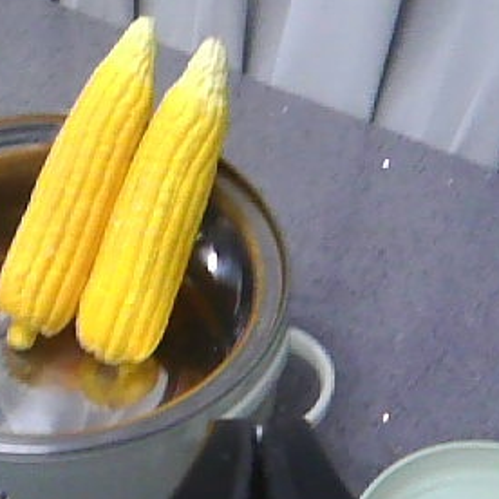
<question>To push the corn off the nearer of the photo's left and right edges, which side of it do I poke, left or right?</question>
<answer>Right</answer>
<question>Because of the corn, which side of the frame is the safe lane, right or left?</question>
<answer>Right</answer>
